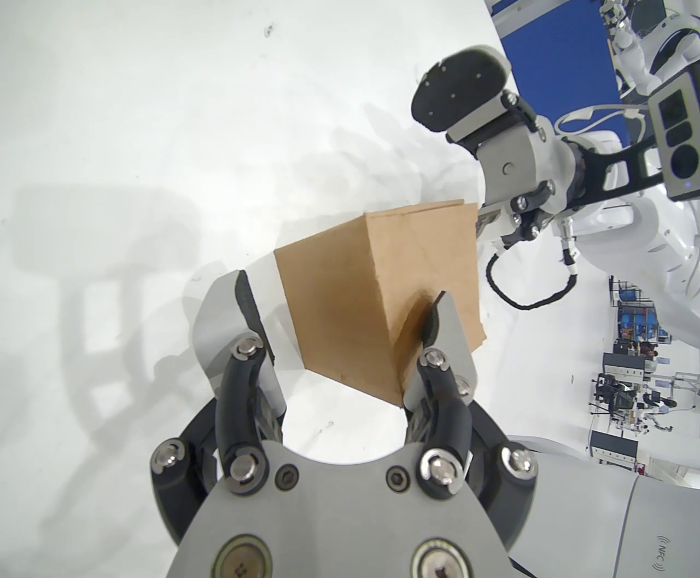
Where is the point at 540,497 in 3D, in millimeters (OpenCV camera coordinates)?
(272, 274, 328)

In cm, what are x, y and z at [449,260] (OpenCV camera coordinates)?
(5.4, -1.8, 12.9)

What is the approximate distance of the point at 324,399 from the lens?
18.3 centimetres

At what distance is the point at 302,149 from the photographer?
171 mm

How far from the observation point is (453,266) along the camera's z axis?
131 mm

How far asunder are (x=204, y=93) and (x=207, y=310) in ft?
0.410

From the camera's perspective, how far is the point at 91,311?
0.107 meters

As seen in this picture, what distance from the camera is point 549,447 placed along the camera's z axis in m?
0.407

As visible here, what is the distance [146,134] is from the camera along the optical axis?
11.8cm

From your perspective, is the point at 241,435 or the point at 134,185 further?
the point at 134,185

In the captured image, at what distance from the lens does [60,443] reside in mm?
99

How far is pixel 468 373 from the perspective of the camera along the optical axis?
84mm

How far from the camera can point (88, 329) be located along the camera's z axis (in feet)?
0.349

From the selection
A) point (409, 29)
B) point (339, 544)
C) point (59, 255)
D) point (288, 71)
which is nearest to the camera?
point (339, 544)

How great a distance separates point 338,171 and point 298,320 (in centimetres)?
11.2

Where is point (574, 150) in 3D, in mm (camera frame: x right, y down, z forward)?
(186, -116, 194)

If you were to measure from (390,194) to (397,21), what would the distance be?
17.0 centimetres

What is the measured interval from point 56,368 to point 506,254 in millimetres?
464

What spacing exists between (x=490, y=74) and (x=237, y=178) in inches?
6.34

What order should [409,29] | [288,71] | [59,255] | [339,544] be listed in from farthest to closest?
[409,29] → [288,71] → [59,255] → [339,544]

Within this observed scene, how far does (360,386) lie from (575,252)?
10.14 inches

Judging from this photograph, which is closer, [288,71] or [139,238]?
[139,238]

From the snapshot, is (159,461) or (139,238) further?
(139,238)
